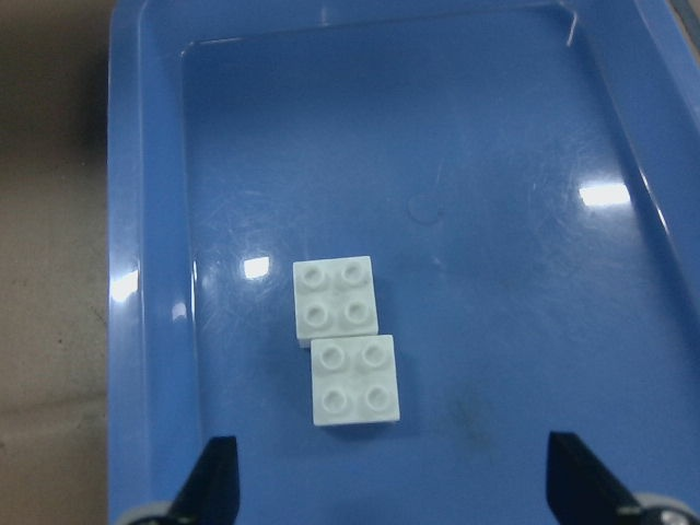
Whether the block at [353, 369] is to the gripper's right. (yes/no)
no
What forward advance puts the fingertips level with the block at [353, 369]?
0.032 metres.
